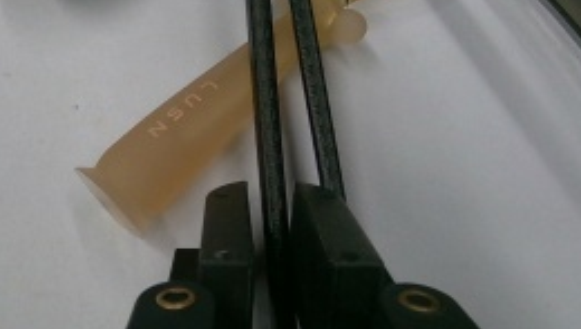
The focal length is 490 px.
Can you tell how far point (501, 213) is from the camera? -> Maybe 12.2 cm.
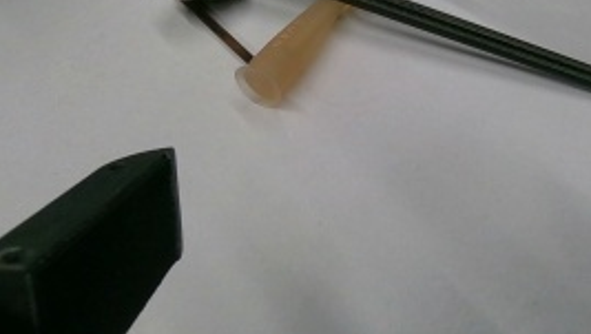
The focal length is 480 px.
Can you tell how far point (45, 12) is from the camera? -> Maybe 27.7 cm.
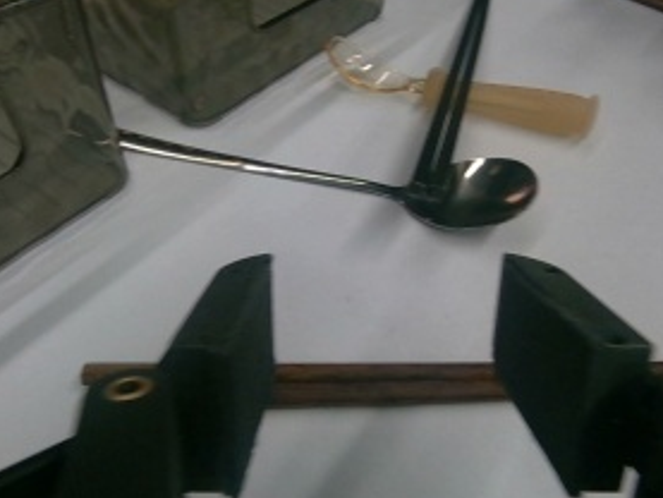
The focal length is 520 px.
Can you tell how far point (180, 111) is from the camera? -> Maybe 22.3 cm.
